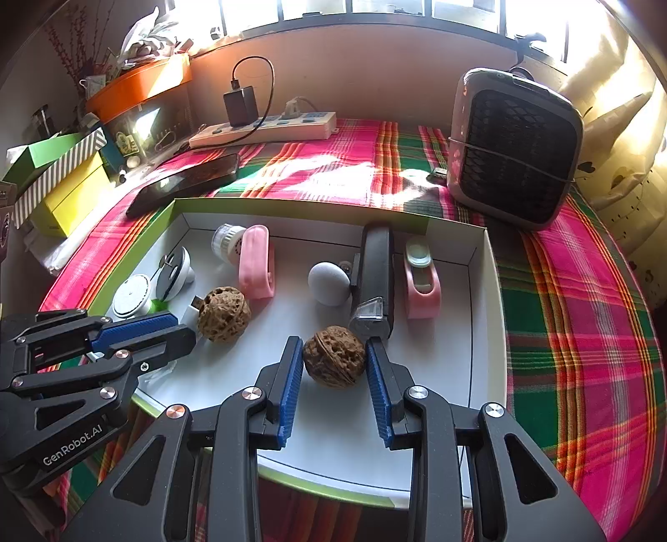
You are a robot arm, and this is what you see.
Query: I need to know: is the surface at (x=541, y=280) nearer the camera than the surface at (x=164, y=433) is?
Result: no
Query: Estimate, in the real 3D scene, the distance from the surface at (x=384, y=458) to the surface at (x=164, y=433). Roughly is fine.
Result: 9 centimetres
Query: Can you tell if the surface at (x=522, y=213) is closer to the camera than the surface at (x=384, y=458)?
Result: no
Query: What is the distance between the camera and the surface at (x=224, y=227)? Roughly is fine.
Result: 16 centimetres
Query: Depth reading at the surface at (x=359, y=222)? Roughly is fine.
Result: 16 centimetres
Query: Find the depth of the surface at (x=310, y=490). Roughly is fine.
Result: 7 centimetres
